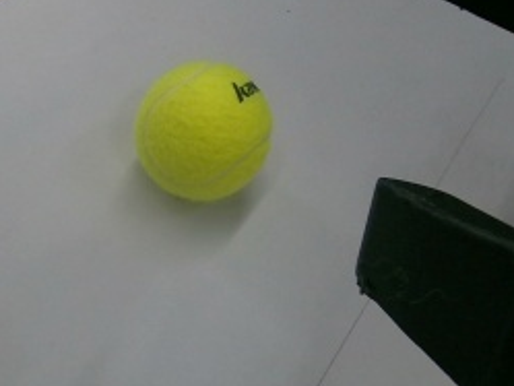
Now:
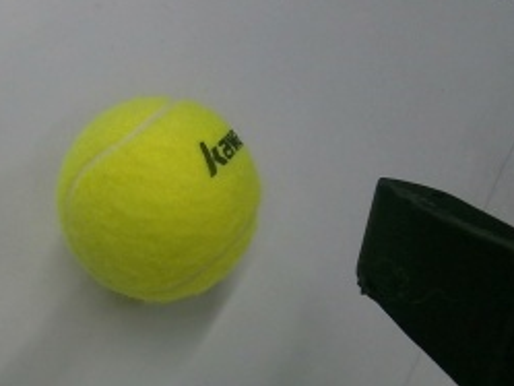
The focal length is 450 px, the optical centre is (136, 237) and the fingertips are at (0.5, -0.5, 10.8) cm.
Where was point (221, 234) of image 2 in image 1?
[246, 140]
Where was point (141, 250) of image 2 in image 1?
[194, 147]
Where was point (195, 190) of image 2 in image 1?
[229, 110]
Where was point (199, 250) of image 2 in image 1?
[231, 149]
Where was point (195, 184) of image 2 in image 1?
[229, 106]
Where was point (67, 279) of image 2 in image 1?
[134, 195]
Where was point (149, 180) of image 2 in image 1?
[200, 102]
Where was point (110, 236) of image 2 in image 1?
[176, 140]
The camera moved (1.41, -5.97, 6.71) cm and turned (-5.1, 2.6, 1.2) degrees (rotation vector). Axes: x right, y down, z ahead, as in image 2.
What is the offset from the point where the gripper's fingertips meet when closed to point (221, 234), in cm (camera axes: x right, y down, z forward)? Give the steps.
Match in image 1: (246, 140)
Lens distortion: small
Without the rotation = (246, 140) rotated by (5.1, -2.6, -1.2) degrees = (224, 96)
Shift in y = 96 − 234 = -138 px
Pixels from centre = 96 − 237 = -141 px
Depth = (focal length × move down − pixels from centre × move ahead) / shift = (450 × (-5.97) − (-141) × 6.71) / (-138) = (-2686.5 − (-946.11)) / (-138) = -1740.39 / (-138) = 12.6 cm
Right of the camera = (x − centre x) × depth / focal length = (221 − 136) × 12.6 / 450 = 2.4 cm
Down from the camera = (y − centre y) × depth / focal length = (234 − 237) × 12.6 / 450 = -0.1 cm
Offset = (right, down, depth) − fingertips = (2.4, -0.1, 12.6) − (0.5, -0.5, 10.8) = (1.9, 0.4, 1.8) cm
Between the fingers? no
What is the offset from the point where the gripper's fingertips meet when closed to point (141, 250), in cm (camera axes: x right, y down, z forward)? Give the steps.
Match in image 1: (194, 147)
Lens distortion: small
Without the rotation = (194, 147) rotated by (5.1, -2.6, -1.2) degrees = (172, 104)
Shift in y = 104 − 250 = -146 px
Pixels from centre = 104 − 237 = -133 px
Depth = (focal length × move down − pixels from centre × move ahead) / shift = (450 × (-5.97) − (-133) × 6.71) / (-146) = (-2686.5 − (-892.43)) / (-146) = -1794.07 / (-146) = 12.3 cm
Right of the camera = (x − centre x) × depth / focal length = (141 − 136) × 12.3 / 450 = 0.1 cm
Down from the camera = (y − centre y) × depth / focal length = (250 − 237) × 12.3 / 450 = 0.4 cm
Offset = (right, down, depth) − fingertips = (0.1, 0.4, 12.3) − (0.5, -0.5, 10.8) = (-0.4, 0.9, 1.5) cm
Between the fingers? maybe
